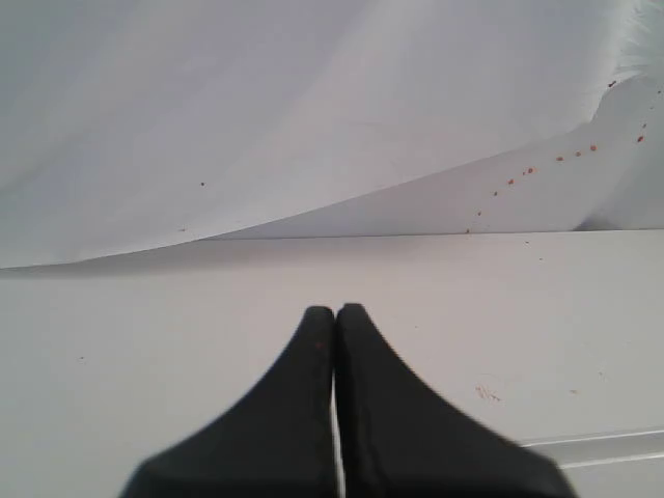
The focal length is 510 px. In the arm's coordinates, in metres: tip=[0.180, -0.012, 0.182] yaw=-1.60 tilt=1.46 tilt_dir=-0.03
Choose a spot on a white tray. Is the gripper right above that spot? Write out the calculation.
White tray: at (602, 448)
Going straight down, the gripper lands: below the picture
Error right in the picture ≈ 0.203 m
Error up in the picture ≈ 0.170 m
Picture right, in the arm's axes = (cos(yaw), sin(yaw)) = (cos(-1.60), sin(-1.60)) = (-0.029, -1.000)
Picture up, in the arm's axes = (-sin(yaw), cos(yaw)) = (1.000, -0.029)
Move = error right × picture right + error up × picture up = 0.203 × (-0.029, -1.000) + 0.170 × (1.000, -0.029) = (0.164, -0.208) m
New position = tip + move = (0.180, -0.012) + (0.164, -0.208) = (0.344, -0.220) m
Length of the move = √(0.164² + (-0.208)²) = 0.265 m
Lined up (within 0.02 m)? 0.265 ≥ 0.02, so no
